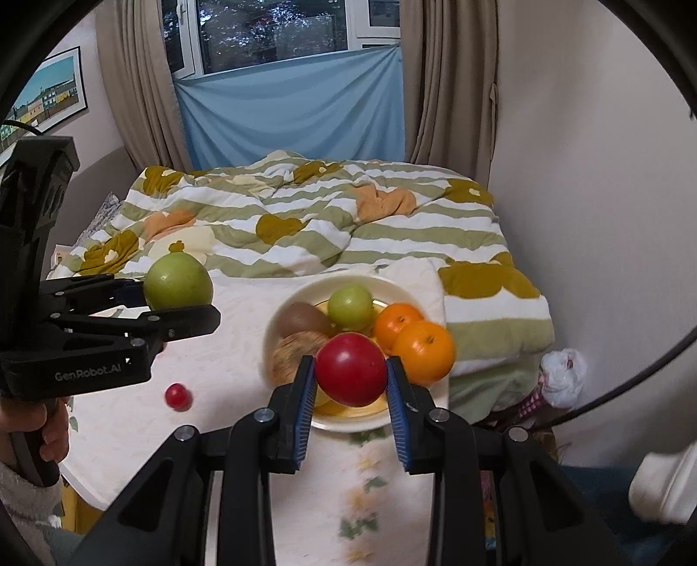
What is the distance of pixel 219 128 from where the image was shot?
1235 millimetres

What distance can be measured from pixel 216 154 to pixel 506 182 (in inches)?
63.88

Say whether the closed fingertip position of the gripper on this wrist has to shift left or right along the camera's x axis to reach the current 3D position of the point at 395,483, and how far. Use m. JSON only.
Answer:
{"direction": "right", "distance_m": 0.043}

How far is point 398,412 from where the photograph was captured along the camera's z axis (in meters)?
0.08

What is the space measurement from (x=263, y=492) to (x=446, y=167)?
1516mm

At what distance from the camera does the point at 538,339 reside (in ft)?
1.37

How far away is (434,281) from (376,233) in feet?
1.51

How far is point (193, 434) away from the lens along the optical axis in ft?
0.20

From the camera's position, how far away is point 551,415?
559mm

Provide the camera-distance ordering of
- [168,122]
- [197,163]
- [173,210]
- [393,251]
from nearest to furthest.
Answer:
[393,251], [173,210], [168,122], [197,163]

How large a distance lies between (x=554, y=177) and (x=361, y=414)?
2.820 ft

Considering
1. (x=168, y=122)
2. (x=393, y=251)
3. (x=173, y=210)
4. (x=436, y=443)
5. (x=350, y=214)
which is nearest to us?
(x=436, y=443)

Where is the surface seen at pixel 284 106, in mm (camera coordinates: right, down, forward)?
(-351, -1051, 1162)

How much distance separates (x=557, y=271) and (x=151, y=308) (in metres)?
0.91

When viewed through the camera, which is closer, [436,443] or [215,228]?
[436,443]

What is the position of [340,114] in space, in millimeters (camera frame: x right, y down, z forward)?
(-47, -989, 1199)

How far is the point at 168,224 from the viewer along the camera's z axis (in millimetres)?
839

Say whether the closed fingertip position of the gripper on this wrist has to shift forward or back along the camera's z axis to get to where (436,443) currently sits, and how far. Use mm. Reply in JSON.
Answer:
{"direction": "back", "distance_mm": 63}

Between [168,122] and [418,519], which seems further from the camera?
[168,122]

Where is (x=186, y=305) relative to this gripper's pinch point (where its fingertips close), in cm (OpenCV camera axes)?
(-10.0, -3.2, 1.2)

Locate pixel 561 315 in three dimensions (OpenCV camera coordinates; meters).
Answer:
(0.629, 0.050, 0.607)

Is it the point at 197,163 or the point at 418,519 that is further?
the point at 197,163

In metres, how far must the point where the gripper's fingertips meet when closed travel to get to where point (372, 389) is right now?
0.03

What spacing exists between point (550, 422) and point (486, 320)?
0.921 ft

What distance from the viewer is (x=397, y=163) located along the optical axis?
1.12 meters

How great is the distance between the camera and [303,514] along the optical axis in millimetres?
189

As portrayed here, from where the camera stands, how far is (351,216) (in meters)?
0.78
